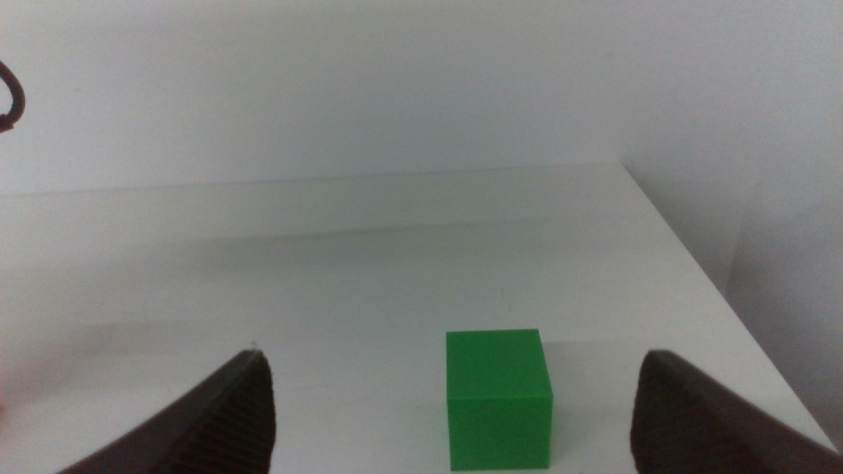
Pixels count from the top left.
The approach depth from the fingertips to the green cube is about 14 cm.
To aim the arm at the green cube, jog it 3 cm right and 10 cm down.
